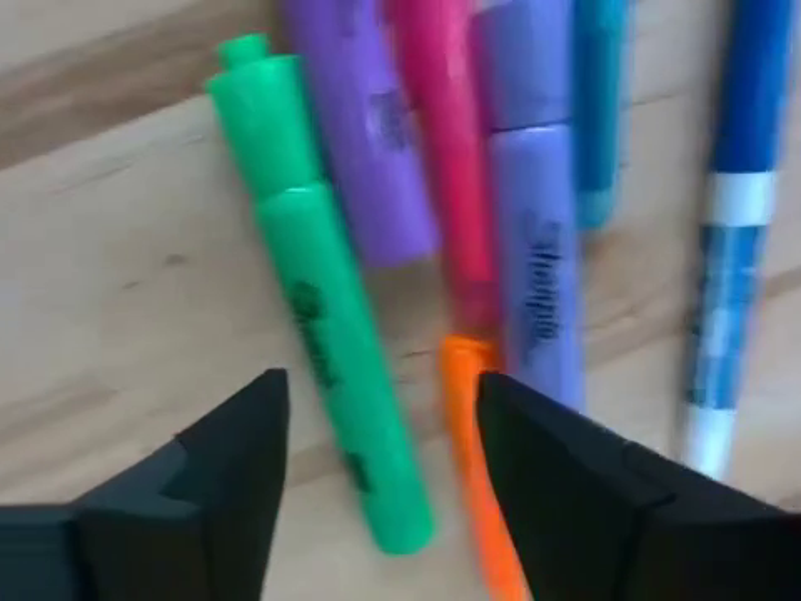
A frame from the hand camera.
<question>How far sideways must you move the gripper to be aligned with the green marker located at [256, 90], in metres?</question>
<answer>The left-right offset of the green marker located at [256, 90] with respect to the end effector is 0.027 meters to the left.</answer>
<question>What three-part shift, in the hand's frame, reaches the blue-and-white marker located at [760, 102], in metres?</question>
<answer>For the tool tip to get to the blue-and-white marker located at [760, 102], move it 0.082 meters to the right, 0.057 meters up and 0.030 meters forward.</answer>
<question>Tell me the distance from the camera to the purple marker located at [384, 244]. Measure in metres.</question>
<answer>The camera sees the purple marker located at [384, 244] at a depth of 0.113 meters.</answer>
<question>Determine if the end effector, advanced 0.01 meters along its pointing direction, would still be short of the orange marker located at [469, 356].</question>
<answer>Yes.</answer>
<question>Determine, in the wrist camera frame, whether the TCP must shift up or down to point straight at the purple marker located at [384, 244].</question>
<answer>In the wrist camera image, pointing straight at the purple marker located at [384, 244] requires the gripper to move up.</answer>
<question>Teleop check: in the wrist view, should I jog up or down to line up with the green marker located at [256, 90], and how far, in metres?</question>
<answer>To line the gripper up with the green marker located at [256, 90] in its own frame, it must move 0.059 meters up.</answer>
<question>Which way must you shift to be aligned with the orange marker located at [469, 356]: left or right?</question>
<answer>In the photo, the orange marker located at [469, 356] is found to the right of the gripper.</answer>
